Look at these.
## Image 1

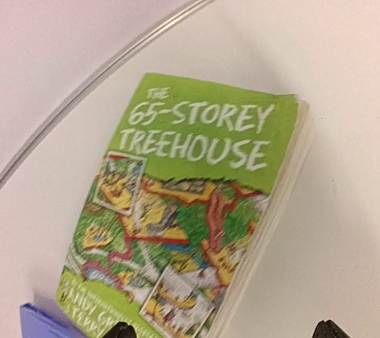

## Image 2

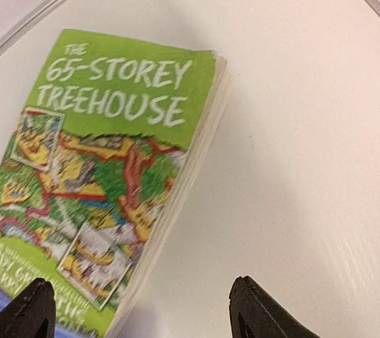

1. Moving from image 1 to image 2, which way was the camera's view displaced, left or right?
Right.
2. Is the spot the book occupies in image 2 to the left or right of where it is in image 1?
Left.
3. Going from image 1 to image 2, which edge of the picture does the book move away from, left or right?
Right.
